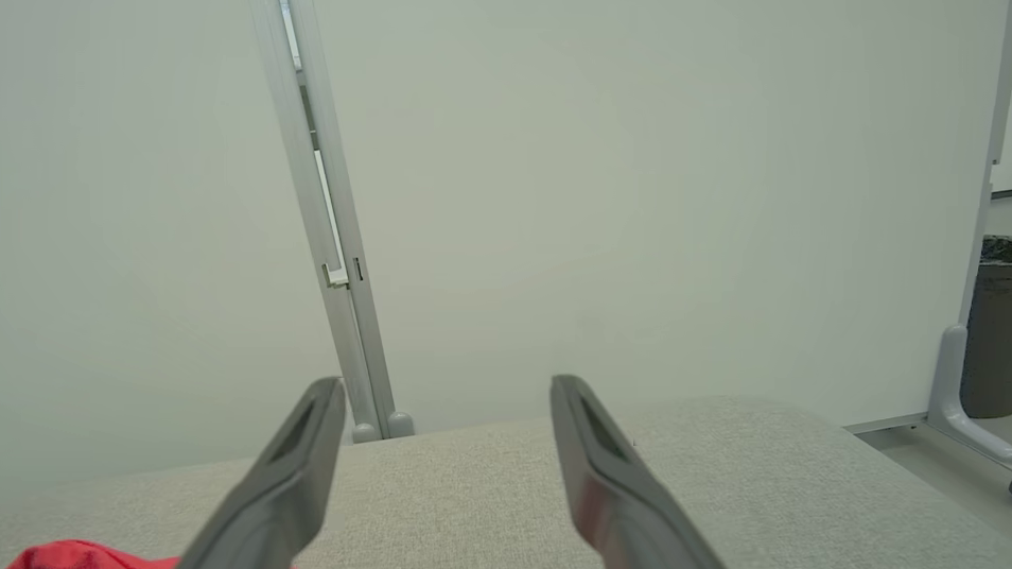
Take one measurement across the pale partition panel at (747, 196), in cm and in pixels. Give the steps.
True size ≈ 87.8 cm
Endpoints: (356, 196), (980, 196)
Size in the image = 980 - 356 = 624 px
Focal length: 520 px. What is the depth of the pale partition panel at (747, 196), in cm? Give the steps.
Depth = focal length * true size / size in the image = 520 * 87.8 / 624 = 73.2 cm
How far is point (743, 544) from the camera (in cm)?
29.8
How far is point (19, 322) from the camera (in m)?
0.734
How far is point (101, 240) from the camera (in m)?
0.705
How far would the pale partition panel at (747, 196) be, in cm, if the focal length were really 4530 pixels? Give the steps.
Depth = focal length * true size / size in the image = 4530 * 87.8 / 624 = 637.4 cm
